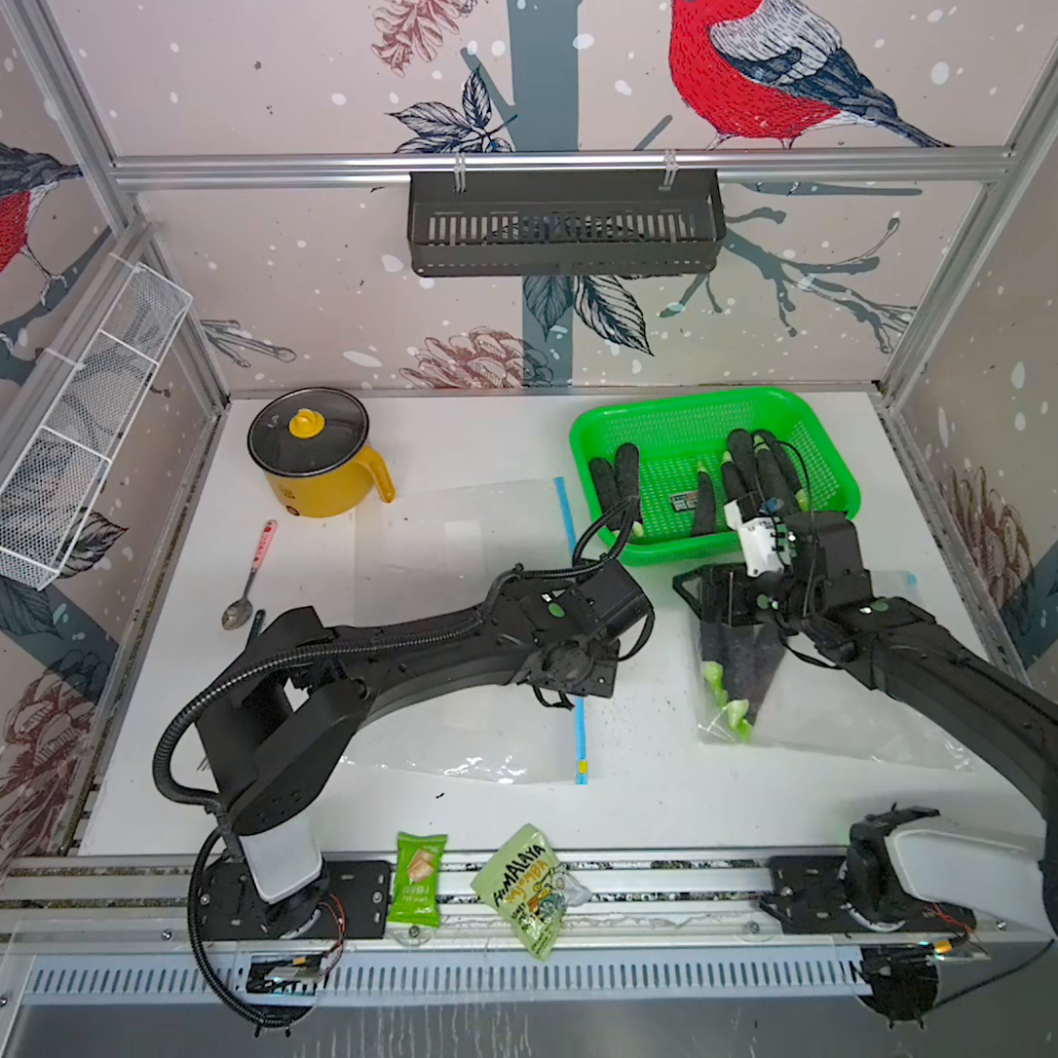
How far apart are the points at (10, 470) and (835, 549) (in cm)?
81.0
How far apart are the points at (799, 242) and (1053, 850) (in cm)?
85.3
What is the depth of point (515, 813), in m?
0.82
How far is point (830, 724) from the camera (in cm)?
83.2
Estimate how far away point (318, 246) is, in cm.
107.6
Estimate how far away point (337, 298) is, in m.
1.12
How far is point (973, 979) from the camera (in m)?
0.70
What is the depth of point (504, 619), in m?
0.59
